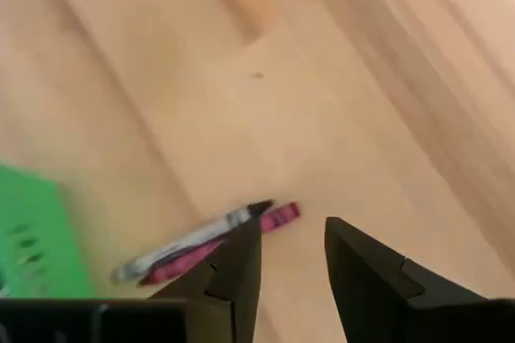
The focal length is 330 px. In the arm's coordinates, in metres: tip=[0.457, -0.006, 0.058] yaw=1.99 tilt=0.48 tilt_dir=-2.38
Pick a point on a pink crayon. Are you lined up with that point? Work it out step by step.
Pink crayon: pixel (286, 214)
Spot straight below the gripper: (305, 219)
Error right in the image ≈ -0.010 m
Error up in the image ≈ 0.002 m
Image right, in the arm's axes = (cos(yaw), sin(yaw)) = (cos(1.99), sin(1.99)) = (-0.407, 0.913)
Image up, in the arm's axes = (-sin(yaw), cos(yaw)) = (-0.913, -0.407)
Move = error right * image right + error up * image up = -0.010 * (-0.407, 0.913) + 0.002 * (-0.913, -0.407) = (0.002, -0.010) m
New position = tip + move = (0.457, -0.006) + (0.002, -0.010) = (0.459, -0.016) m
Length of the move = sqrt(0.002^2 + (-0.010)^2) = 0.010 m
Lined up (within 0.02 m)? 0.010 < 0.02, so yes
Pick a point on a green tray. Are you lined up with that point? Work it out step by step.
Green tray: pixel (6, 237)
Spot straight below the gripper: (305, 219)
Error right in the image ≈ -0.115 m
Error up in the image ≈ -0.006 m
Image right, in the arm's axes = (cos(yaw), sin(yaw)) = (cos(1.99), sin(1.99)) = (-0.407, 0.913)
Image up, in the arm's axes = (-sin(yaw), cos(yaw)) = (-0.913, -0.407)
Move = error right * image right + error up * image up = -0.115 * (-0.407, 0.913) + (-0.006) * (-0.913, -0.407) = (0.052, -0.103) m
New position = tip + move = (0.457, -0.006) + (0.052, -0.103) = (0.509, -0.109) m
Length of the move = sqrt(0.052^2 + (-0.103)^2) = 0.115 m
Lined up (within 0.02 m)? 0.115 >= 0.02, so no
